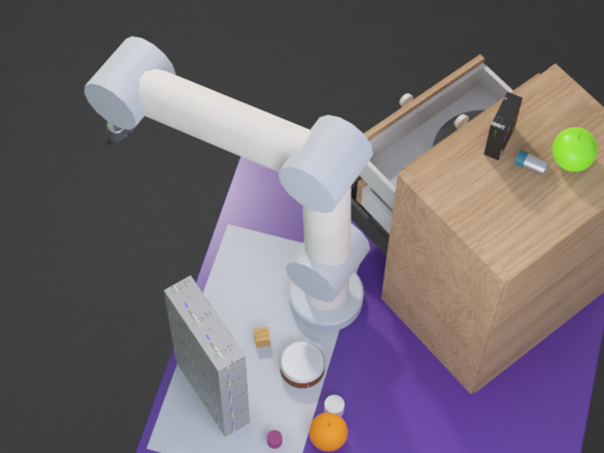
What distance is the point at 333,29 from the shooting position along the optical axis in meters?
3.799

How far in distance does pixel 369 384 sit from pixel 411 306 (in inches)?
6.53

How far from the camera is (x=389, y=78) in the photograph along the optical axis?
371.6 centimetres

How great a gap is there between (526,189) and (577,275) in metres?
0.264

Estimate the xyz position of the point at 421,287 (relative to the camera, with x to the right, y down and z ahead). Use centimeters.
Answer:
(21.3, 10.8, 243.3)

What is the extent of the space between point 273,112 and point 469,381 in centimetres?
135.5

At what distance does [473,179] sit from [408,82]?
4.942 ft

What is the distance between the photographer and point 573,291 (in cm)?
247.8

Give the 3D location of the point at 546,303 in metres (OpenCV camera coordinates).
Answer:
(0.431, 0.135, 2.408)

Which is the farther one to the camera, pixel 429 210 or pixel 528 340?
pixel 528 340

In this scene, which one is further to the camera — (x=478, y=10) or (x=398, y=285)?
(x=478, y=10)

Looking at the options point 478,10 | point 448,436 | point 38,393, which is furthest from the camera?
point 478,10

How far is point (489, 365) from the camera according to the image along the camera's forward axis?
2.454 m

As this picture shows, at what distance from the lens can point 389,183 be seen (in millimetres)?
2369

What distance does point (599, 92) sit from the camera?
3.700 metres

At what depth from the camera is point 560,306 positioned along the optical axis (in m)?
2.495

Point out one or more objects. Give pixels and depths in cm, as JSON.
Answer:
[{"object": "box", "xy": [503, 125], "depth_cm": 218.5}, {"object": "cylinder", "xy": [274, 439], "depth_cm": 246.1}]

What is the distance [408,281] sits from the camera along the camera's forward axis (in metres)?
2.466
